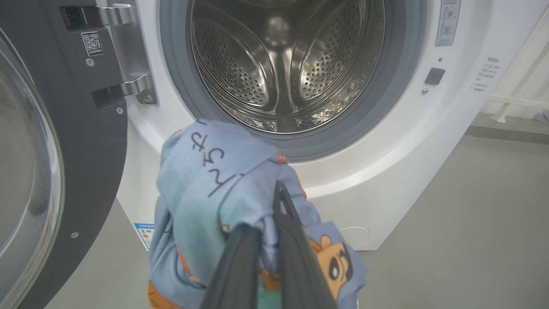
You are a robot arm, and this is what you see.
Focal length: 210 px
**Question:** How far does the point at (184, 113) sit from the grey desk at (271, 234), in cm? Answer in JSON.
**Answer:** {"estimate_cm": null}

**Question:** The point at (142, 77) and the point at (145, 101): distance, in cm? Answer in JSON.
**Answer:** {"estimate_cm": 3.9}

**Question:** Locate a white washing machine and estimate the distance from the camera (cm). Answer in JSON.
**Answer:** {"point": [385, 171], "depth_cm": 32.8}

